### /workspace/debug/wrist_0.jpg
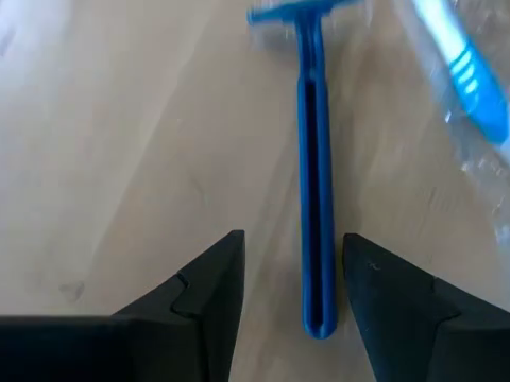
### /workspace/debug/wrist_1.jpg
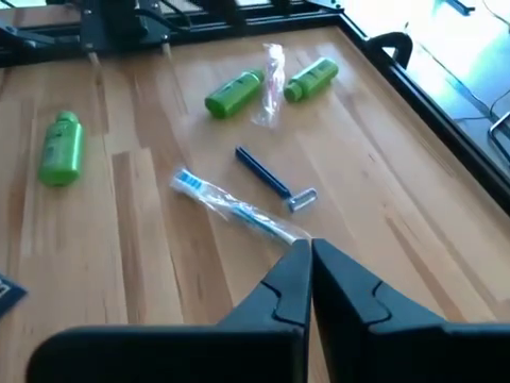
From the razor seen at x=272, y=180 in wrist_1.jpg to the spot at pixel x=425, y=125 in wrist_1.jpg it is 0.241 m.
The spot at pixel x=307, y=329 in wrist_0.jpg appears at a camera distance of 0.102 m.
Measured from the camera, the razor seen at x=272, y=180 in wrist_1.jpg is 0.387 m away.
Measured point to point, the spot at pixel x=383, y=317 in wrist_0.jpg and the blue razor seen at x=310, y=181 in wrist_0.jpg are 0.048 m apart.
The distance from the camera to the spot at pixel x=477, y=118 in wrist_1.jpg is 1.780 m.
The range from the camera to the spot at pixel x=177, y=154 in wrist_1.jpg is 0.419 m.
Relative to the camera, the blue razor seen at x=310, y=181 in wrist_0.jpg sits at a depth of 0.112 m.
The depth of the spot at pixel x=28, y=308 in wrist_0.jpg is 0.119 m.
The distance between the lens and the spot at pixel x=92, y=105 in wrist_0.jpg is 0.133 m.
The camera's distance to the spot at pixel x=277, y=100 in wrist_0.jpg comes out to 0.125 m.
